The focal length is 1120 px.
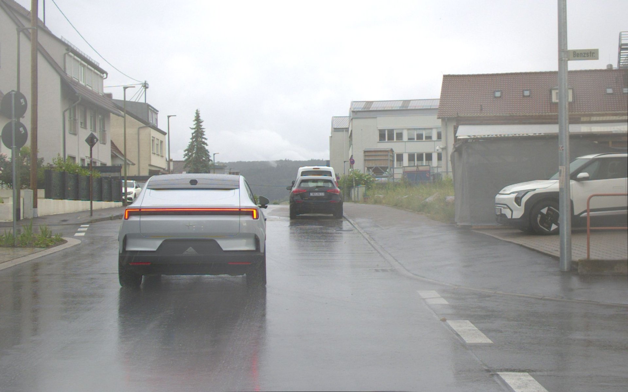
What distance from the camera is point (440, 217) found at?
31.0m

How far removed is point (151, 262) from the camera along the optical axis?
46.4ft

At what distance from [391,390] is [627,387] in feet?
5.78

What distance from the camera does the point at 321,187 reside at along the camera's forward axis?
36819 mm

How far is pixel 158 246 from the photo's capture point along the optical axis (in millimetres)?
14097

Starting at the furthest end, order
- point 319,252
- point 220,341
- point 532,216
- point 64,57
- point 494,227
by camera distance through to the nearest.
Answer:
point 64,57 > point 319,252 > point 494,227 > point 532,216 > point 220,341

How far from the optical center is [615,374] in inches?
337

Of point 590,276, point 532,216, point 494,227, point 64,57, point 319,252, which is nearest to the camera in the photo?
point 590,276

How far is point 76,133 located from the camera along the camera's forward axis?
61.5 m

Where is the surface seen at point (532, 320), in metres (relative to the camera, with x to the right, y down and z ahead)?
(4.33, 2.52, 21.99)

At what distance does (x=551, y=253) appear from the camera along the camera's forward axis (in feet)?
57.7

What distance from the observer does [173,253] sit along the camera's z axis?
14.1 meters

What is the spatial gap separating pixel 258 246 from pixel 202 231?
0.75 metres

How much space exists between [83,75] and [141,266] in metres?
48.2

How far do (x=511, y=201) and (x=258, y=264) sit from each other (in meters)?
9.78

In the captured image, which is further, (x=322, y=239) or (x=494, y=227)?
(x=322, y=239)

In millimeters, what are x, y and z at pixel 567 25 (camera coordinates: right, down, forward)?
(3543, -2292, 15510)

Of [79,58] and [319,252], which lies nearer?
[319,252]

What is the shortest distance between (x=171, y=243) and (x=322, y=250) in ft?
75.6

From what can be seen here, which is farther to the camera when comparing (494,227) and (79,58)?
(79,58)

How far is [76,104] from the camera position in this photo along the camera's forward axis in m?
61.2

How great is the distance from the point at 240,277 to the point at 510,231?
1024 centimetres

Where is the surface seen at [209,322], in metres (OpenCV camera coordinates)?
(-1.28, 1.63, 14.00)
